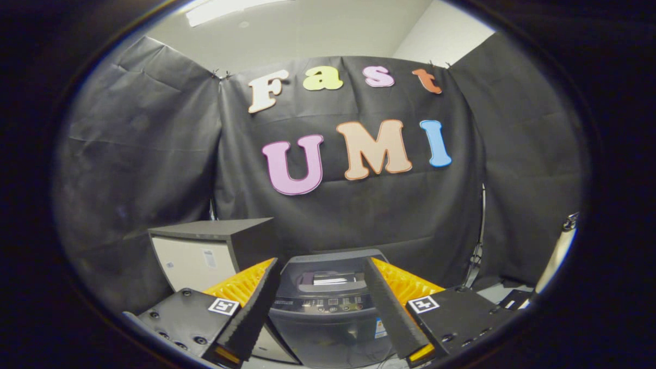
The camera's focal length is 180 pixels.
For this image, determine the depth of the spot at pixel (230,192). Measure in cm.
82.3 cm
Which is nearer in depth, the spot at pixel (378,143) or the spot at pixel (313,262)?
the spot at pixel (313,262)
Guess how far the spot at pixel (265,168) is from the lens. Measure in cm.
85.3 cm
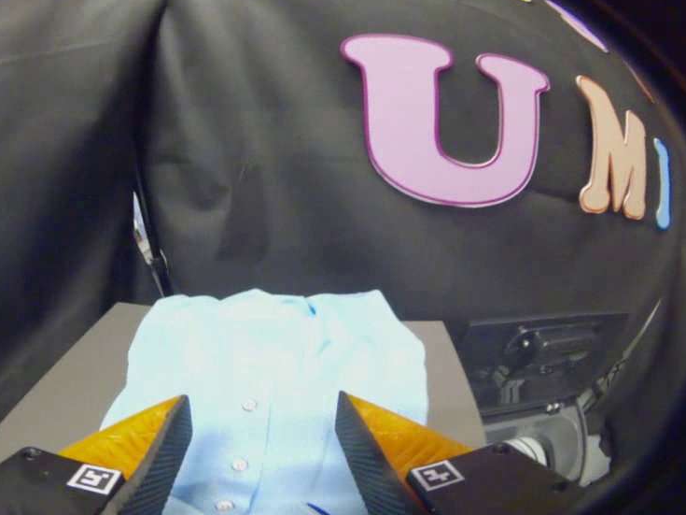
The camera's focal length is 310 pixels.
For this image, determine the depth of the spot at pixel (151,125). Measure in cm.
33.2 cm
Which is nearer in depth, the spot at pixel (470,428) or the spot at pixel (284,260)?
the spot at pixel (470,428)
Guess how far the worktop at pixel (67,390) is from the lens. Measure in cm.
14.8 cm
